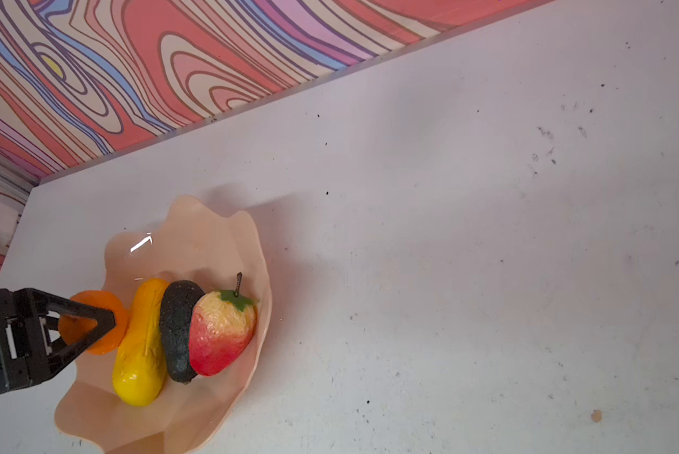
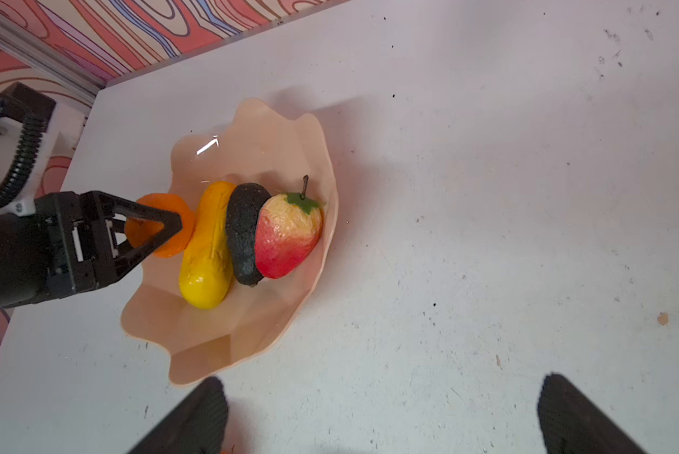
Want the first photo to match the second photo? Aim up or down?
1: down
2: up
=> 1
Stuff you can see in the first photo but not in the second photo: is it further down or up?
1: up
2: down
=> 1
